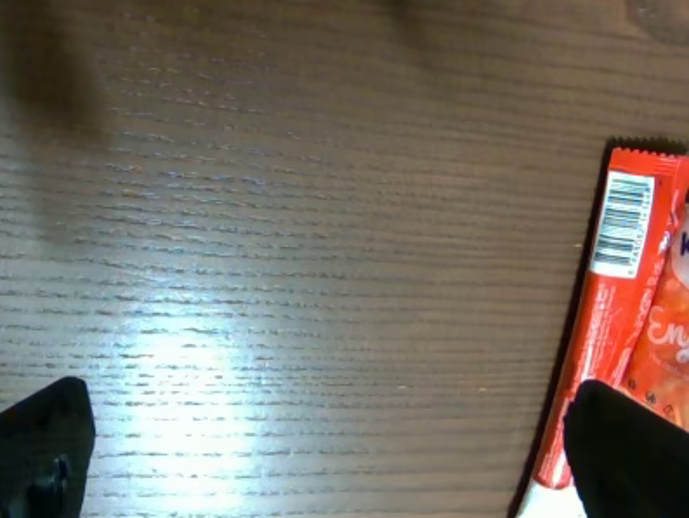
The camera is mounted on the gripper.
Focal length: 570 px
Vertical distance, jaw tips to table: 6.7 cm
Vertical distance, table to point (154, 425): 0.0 cm
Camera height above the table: 14.4 cm
